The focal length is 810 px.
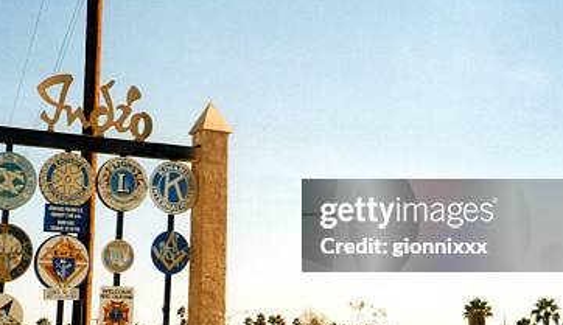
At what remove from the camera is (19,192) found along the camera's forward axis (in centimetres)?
1649

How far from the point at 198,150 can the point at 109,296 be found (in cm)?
392

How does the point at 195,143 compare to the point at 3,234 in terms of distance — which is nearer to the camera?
the point at 3,234

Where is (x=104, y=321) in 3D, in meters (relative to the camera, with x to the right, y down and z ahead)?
(-3.84, 3.45, 17.58)

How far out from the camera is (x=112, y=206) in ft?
58.3

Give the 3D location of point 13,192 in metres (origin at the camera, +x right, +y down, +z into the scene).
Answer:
(-5.53, 0.62, 16.45)

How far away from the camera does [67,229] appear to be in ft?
56.6

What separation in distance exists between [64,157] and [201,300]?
4.36 m

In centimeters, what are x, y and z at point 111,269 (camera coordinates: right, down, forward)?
(-374, 236, 1774)

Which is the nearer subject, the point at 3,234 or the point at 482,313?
the point at 3,234

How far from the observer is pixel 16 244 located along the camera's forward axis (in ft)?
54.1

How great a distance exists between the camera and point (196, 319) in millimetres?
18162

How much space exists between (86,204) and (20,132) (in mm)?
2105

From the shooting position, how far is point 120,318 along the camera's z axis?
17.8 metres

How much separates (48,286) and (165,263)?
267cm

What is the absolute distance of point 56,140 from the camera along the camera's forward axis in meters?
17.3

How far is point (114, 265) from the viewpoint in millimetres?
17741

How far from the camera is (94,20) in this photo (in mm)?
19158

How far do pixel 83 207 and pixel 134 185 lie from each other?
126cm

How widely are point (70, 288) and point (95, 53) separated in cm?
548
